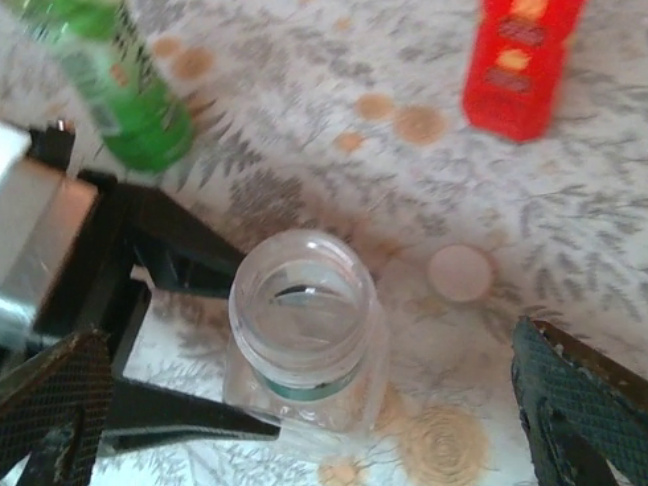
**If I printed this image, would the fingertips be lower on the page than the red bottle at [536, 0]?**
Yes.

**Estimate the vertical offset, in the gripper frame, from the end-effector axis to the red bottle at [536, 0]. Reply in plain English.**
The gripper's vertical error to the red bottle at [536, 0], expressed in its own frame, is 0.033 m up.

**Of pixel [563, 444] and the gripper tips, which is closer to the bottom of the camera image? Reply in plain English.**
Pixel [563, 444] is closer to the bottom edge than the gripper tips.

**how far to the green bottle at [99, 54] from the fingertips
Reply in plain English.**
The green bottle at [99, 54] sits 0.268 m from the gripper's fingertips.

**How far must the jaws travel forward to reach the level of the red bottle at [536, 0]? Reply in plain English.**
In the pointing direction, the distance still to close between the jaws and the red bottle at [536, 0] is 0.220 m.

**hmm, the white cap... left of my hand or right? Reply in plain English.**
Compared with the jaws, the white cap is off to the right.

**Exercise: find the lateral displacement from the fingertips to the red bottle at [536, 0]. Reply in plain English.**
The side-to-side move that centers the gripper on the red bottle at [536, 0] is 0.125 m right.

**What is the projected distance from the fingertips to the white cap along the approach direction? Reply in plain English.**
The white cap lies ahead of the gripper tips, along the gripper axis, by 0.190 m.

